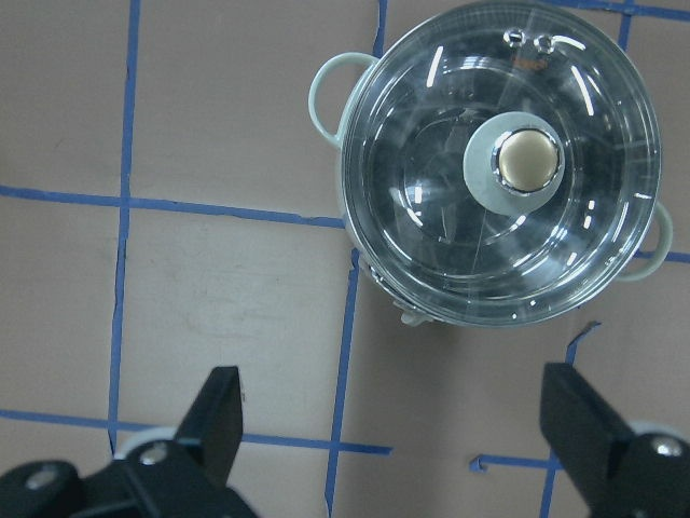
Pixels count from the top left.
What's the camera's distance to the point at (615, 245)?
38.2 centimeters

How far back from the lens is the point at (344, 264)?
51.8 centimeters

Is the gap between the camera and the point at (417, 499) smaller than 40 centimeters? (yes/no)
No

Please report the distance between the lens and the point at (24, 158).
49.9 centimeters

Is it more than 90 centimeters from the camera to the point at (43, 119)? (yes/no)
No

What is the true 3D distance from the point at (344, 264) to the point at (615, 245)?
24.9 centimeters

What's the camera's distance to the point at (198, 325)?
52.3 centimeters

